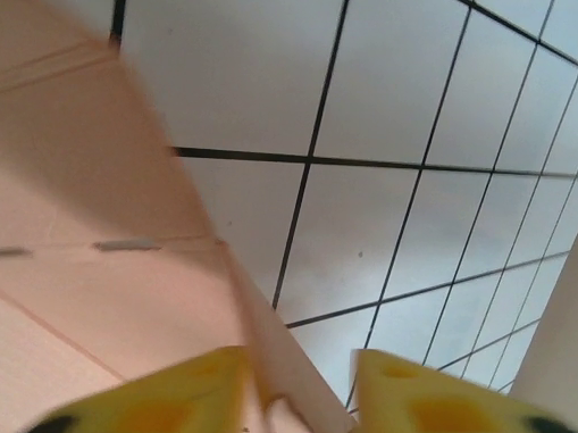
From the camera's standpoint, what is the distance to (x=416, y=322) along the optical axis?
0.368 meters

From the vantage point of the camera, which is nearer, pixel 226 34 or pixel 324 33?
pixel 226 34

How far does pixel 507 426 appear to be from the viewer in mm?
62

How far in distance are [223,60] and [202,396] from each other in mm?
137

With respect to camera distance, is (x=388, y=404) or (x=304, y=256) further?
(x=304, y=256)

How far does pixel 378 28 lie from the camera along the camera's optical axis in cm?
22.0

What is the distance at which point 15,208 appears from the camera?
144 millimetres

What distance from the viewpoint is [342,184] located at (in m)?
0.247

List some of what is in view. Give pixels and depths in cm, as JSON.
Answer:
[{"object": "pink panel", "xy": [47, 272], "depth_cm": 16.0}]

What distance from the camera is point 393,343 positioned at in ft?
1.172

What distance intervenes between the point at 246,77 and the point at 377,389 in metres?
0.144

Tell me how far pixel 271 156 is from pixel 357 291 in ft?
0.420

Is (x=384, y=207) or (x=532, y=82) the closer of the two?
(x=384, y=207)

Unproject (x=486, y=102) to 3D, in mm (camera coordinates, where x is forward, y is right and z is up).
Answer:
(310, 138, 80)

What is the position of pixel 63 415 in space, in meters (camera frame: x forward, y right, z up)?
(0.066, -0.033, -0.029)

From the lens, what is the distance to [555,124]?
1.309 ft

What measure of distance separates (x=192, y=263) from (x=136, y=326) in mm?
35

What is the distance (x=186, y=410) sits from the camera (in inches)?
2.81
